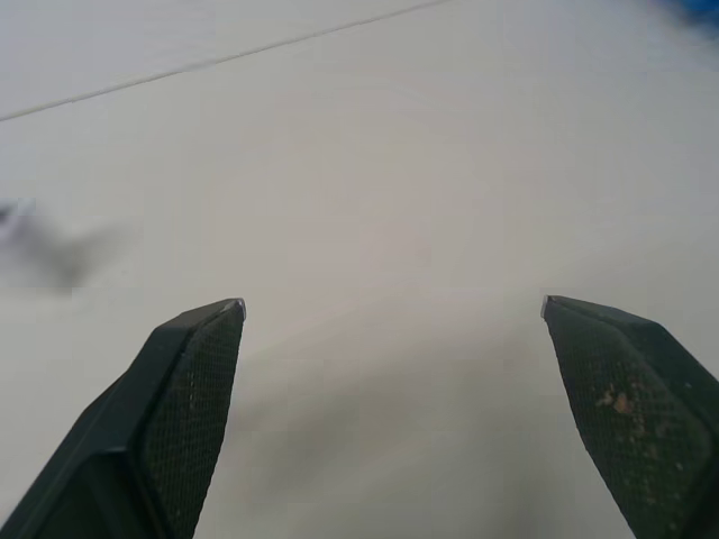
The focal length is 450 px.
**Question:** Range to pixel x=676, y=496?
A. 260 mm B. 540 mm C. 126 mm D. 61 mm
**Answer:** D.

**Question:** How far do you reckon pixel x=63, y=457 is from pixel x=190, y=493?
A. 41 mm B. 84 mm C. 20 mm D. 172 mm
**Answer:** C.

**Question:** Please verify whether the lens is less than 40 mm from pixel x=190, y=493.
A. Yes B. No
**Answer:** B.

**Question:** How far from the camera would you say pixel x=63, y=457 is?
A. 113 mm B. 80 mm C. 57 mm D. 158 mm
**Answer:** C.

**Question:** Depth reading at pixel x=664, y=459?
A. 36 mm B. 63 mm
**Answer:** B.

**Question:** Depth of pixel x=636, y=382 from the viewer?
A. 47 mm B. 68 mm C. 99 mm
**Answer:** B.

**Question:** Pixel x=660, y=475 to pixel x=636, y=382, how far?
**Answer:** 13 mm

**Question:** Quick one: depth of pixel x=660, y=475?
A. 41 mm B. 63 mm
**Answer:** B.

